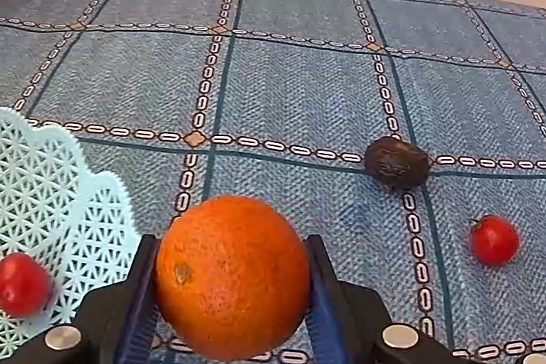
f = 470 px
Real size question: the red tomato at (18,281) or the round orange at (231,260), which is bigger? round orange
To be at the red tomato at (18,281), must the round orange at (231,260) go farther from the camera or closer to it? farther
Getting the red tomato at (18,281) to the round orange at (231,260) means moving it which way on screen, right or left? right
